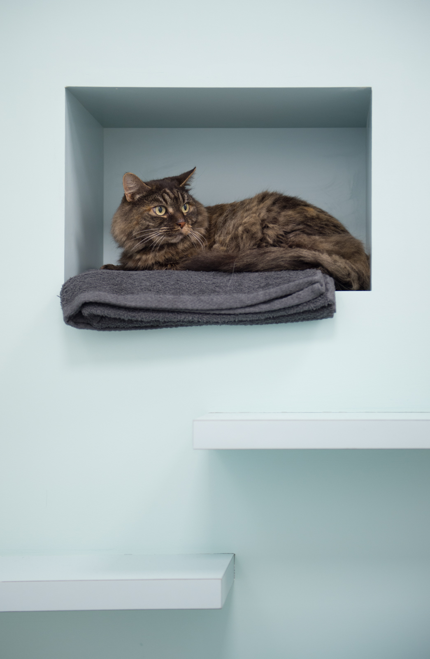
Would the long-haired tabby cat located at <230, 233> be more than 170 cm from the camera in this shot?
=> nope
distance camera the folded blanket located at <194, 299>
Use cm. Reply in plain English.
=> The folded blanket located at <194, 299> appears at a camera distance of 85.4 cm.
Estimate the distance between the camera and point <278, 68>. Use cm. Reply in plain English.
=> Point <278, 68> appears at a camera distance of 91.6 cm.
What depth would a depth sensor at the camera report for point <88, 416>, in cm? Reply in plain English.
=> Seen from the camera, point <88, 416> lies at a depth of 92.1 cm.
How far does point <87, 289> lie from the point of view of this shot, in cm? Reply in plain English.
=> From the viewpoint of this photo, point <87, 289> is 85.9 cm away.
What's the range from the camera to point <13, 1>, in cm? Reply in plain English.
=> The camera's distance to point <13, 1> comes out to 92.5 cm.
